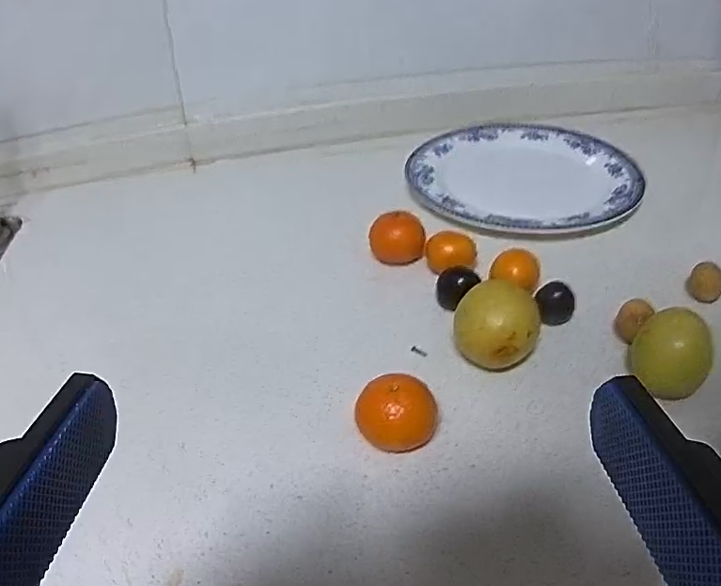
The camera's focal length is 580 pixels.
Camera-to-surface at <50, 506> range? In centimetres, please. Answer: 8.0 centimeters from the camera.
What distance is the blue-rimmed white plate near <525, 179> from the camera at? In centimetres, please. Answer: Roughly 50.1 centimeters.
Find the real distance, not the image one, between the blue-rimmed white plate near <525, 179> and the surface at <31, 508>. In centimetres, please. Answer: Close to 49.0 centimeters.
